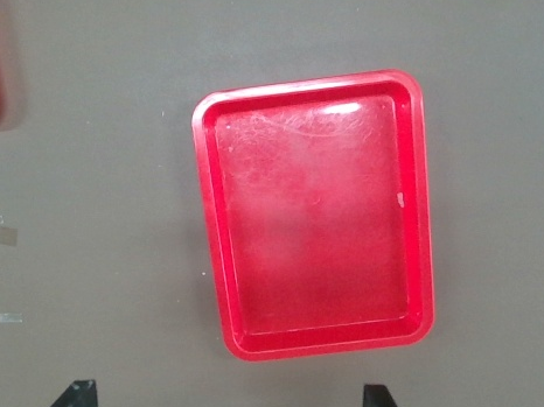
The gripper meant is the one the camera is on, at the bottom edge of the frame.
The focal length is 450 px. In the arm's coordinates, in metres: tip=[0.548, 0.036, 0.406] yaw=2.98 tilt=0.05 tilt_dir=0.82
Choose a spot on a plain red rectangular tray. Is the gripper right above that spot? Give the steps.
Plain red rectangular tray: pixel (314, 169)
Going straight down, the gripper lands at: (261, 225)
Gap right in the image ≈ 0.065 m
Gap up in the image ≈ 0.068 m
Image right, in the arm's axes = (cos(yaw), sin(yaw)) = (cos(2.98), sin(2.98)) = (-0.987, 0.161)
Image up, in the arm's axes = (-sin(yaw), cos(yaw)) = (-0.161, -0.987)
Move = gap right * image right + gap up * image up = 0.065 * (-0.987, 0.161) + 0.068 * (-0.161, -0.987) = (-0.075, -0.057) m
Target = tip + move = (0.548, 0.036) + (-0.075, -0.057) = (0.473, -0.021) m
Distance to move = sqrt((-0.075)^2 + (-0.057)^2) = 0.094 m
Lined up (within 0.02 m)? 0.094 >= 0.02, so no
